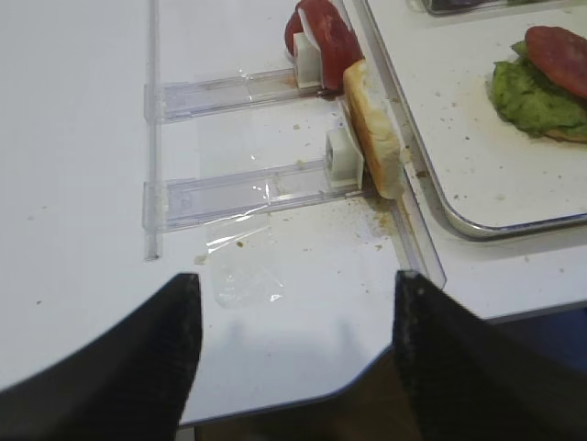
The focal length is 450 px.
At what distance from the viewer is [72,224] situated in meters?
0.319

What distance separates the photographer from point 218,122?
14.35 inches

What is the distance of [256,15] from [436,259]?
11.42 inches

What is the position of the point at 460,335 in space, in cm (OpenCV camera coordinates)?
(3.0, 2.5, 8.3)

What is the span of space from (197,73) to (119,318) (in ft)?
0.714

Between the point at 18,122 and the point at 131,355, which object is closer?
the point at 131,355

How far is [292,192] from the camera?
325 mm

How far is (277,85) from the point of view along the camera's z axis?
38.2cm

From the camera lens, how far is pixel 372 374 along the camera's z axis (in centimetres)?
25.9

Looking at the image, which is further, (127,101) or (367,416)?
(127,101)

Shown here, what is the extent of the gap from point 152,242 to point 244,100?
0.464 feet

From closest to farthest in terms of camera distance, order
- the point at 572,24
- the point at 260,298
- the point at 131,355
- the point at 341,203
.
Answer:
1. the point at 131,355
2. the point at 260,298
3. the point at 341,203
4. the point at 572,24

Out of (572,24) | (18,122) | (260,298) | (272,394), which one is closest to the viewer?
(272,394)

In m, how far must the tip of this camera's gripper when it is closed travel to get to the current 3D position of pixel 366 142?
0.163

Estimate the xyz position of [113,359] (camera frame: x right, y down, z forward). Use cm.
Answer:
(-3.0, 2.7, 7.6)

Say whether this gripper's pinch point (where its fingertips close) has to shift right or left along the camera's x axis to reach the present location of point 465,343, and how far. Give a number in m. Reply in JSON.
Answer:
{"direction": "right", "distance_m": 0.029}

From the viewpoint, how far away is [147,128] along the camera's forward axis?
365 millimetres

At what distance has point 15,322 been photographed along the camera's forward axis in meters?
0.283

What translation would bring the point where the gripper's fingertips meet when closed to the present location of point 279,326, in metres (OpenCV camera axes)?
(-0.010, 0.050, 0.153)

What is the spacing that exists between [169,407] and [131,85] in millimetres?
348

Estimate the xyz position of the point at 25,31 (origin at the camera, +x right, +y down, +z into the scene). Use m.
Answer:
(-0.262, -0.162, 0.440)

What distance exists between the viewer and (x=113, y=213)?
322 mm

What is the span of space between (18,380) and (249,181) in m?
0.187

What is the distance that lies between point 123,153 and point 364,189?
18.8cm

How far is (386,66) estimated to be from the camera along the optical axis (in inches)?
15.18

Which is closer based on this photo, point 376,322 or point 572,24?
point 376,322

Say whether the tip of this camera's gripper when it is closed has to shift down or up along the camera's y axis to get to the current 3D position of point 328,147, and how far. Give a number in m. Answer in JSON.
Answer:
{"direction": "up", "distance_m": 0.063}
